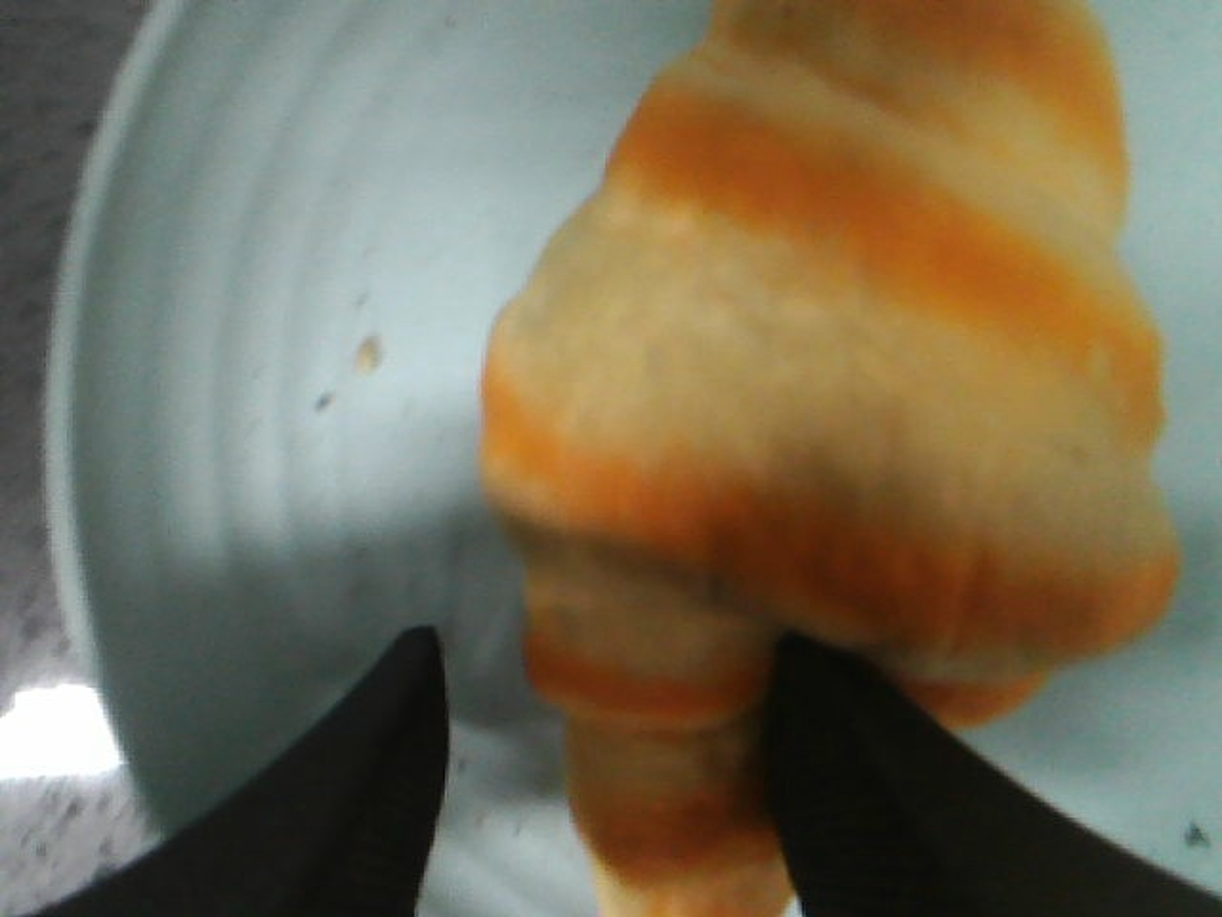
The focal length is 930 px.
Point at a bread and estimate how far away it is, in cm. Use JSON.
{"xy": [841, 383], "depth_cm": 9.8}
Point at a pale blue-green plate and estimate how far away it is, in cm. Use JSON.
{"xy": [251, 344], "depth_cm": 12.9}
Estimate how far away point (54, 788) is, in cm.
13.7
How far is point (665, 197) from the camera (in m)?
0.103
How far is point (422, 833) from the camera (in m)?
0.099
